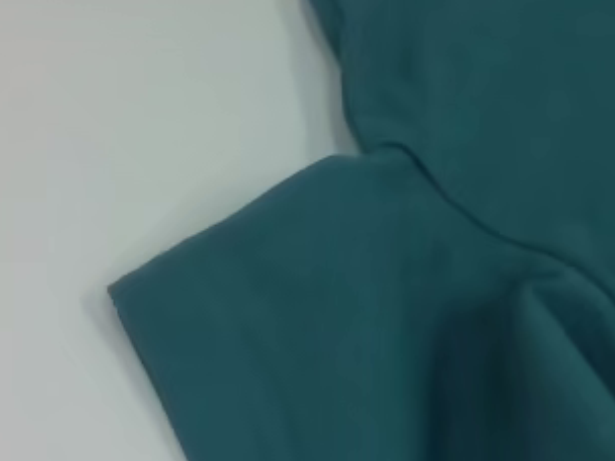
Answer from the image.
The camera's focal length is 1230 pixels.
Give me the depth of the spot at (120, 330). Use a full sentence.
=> From where the picture was taken, the spot at (120, 330) is about 26.1 cm away.
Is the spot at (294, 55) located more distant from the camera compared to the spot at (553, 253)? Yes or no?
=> yes
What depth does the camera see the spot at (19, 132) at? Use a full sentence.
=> Measured from the camera, the spot at (19, 132) is 30.1 cm away.
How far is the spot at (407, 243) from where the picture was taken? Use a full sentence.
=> The camera's distance to the spot at (407, 243) comes out to 28.6 cm.
